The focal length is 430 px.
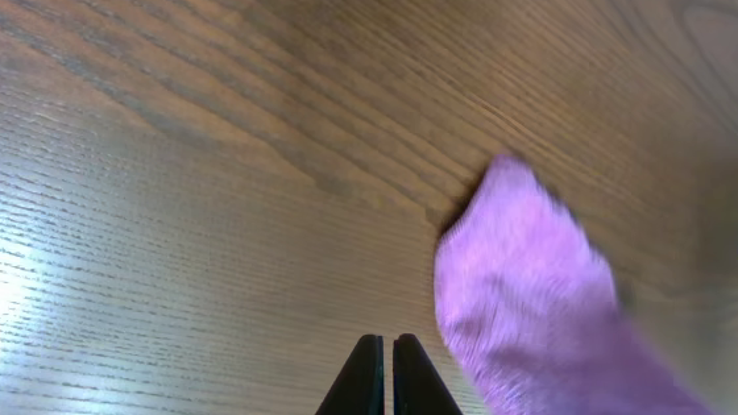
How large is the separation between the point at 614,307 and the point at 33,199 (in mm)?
428

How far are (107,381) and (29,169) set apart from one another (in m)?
0.11

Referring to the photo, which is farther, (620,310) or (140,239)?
(620,310)

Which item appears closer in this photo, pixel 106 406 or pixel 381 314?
pixel 106 406

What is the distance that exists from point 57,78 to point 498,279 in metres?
0.29

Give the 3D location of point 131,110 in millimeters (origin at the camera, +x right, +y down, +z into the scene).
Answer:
(-112, -46, 203)

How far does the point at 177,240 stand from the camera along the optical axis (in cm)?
22.5

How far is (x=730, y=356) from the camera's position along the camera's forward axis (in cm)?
53.1

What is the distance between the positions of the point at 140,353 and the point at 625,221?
0.39 m

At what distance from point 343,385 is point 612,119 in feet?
1.16

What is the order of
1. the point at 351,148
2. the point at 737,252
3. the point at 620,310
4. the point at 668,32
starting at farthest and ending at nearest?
the point at 737,252
the point at 620,310
the point at 668,32
the point at 351,148

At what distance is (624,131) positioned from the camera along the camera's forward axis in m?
0.35

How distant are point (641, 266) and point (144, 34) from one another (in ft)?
1.46

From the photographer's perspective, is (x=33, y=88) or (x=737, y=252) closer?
(x=33, y=88)

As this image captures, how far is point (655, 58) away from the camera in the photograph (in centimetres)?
34.7

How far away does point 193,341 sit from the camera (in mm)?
241

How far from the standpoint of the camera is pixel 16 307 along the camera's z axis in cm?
20.3

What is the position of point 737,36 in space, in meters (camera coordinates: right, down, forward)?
(0.348, -0.162, 0.388)

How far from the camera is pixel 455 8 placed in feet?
0.85

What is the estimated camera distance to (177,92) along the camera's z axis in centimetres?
20.9

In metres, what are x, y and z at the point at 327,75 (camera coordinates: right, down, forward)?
(-0.023, -0.073, 0.237)

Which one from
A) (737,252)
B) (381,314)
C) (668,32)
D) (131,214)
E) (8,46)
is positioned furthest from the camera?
(737,252)

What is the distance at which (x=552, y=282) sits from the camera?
35.3cm
